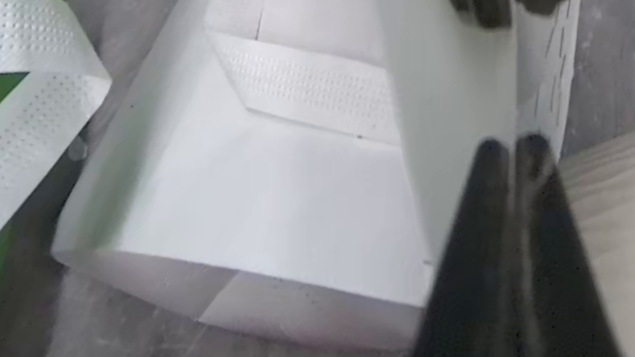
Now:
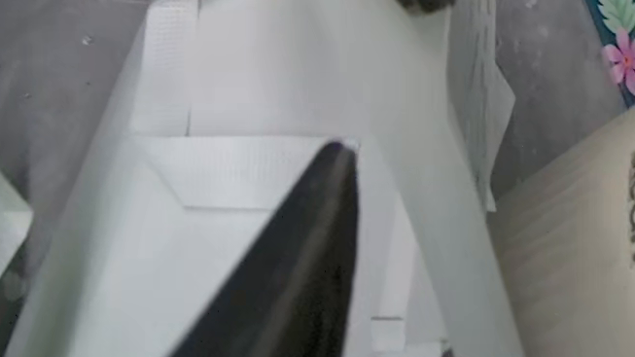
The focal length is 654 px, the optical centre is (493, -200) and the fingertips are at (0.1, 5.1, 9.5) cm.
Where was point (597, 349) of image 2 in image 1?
[633, 343]
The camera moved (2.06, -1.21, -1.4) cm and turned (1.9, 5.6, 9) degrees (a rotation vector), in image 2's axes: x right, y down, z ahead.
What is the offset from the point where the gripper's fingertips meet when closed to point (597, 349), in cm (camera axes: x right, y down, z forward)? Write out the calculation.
In image 1: (633, 343)
Lens distortion: small, but non-square pixels can throw off triangulation
Estimated depth ≈ 28.1 cm
Right of the camera ≈ 4.4 cm
Down from the camera ≈ 22.1 cm
From the fingertips = (right, down, depth) - fingertips = (4.4, 22.1, 28.1) - (0.1, 5.1, 9.5) = (4.3, 17.0, 18.6) cm
Is that point where the fingertips would close? no
